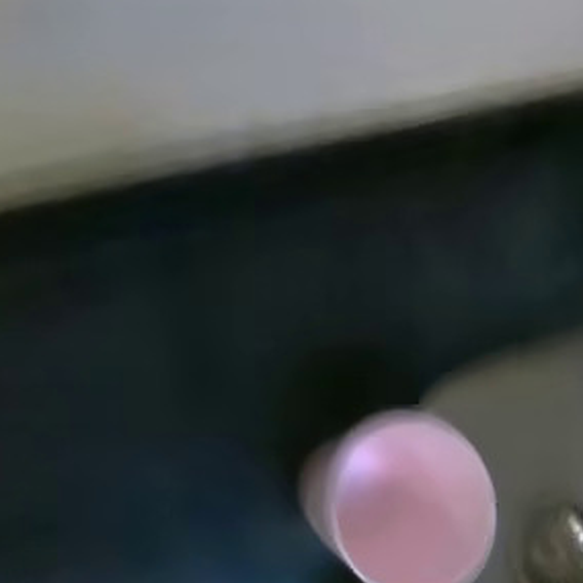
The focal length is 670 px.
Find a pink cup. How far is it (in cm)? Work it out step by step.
Location: (399, 495)
Opposite edges: (346, 564), (467, 444)
Span in pixels = sqrt((467 - 346)^2 + (564 - 444)^2) = 170 px
Actual span: about 7.2 cm
Distance from the camera = focal length * actual span / span in pixels = 670 * 7.2 / 170 = 28.4 cm
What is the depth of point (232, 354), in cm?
35.9
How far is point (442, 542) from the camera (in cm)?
28.2
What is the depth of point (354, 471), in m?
0.297
